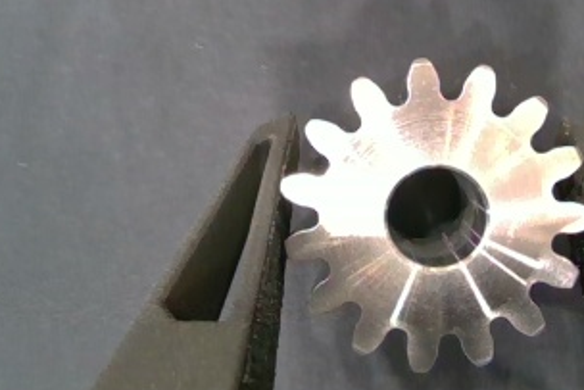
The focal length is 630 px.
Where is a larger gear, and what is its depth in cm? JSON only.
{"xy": [452, 256], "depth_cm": 10.1}
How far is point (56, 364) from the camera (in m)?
0.146
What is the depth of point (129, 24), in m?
0.132
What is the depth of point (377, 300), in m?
0.097
